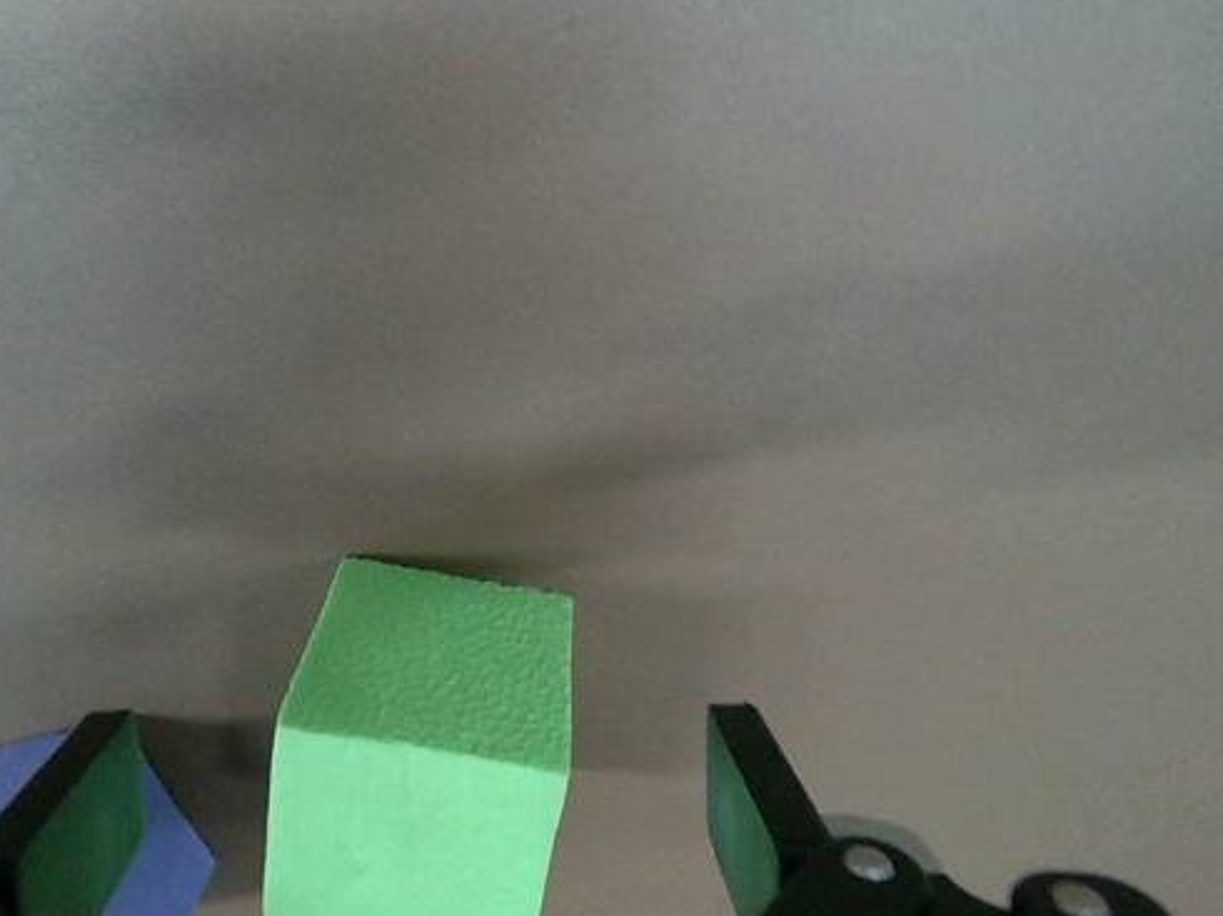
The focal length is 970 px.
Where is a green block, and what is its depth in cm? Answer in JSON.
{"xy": [425, 720], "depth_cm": 20.0}
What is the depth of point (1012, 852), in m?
0.27
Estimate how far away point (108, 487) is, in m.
0.24
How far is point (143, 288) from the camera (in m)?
0.22
